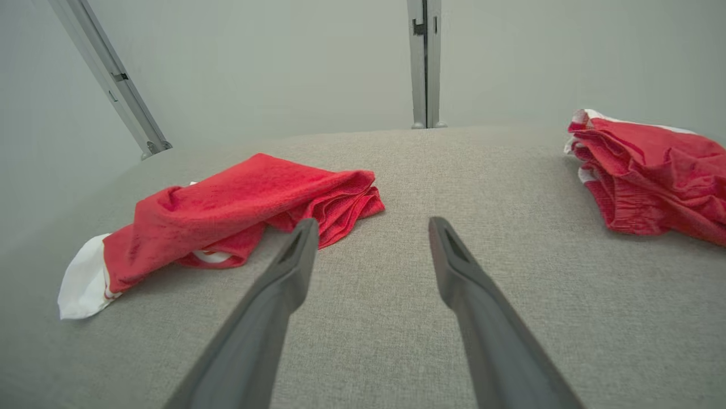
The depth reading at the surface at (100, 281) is 29.4 cm.
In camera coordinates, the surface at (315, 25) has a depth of 74.2 cm.
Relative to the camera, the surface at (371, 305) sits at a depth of 22.8 cm.
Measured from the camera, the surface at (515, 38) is 65.6 cm away.
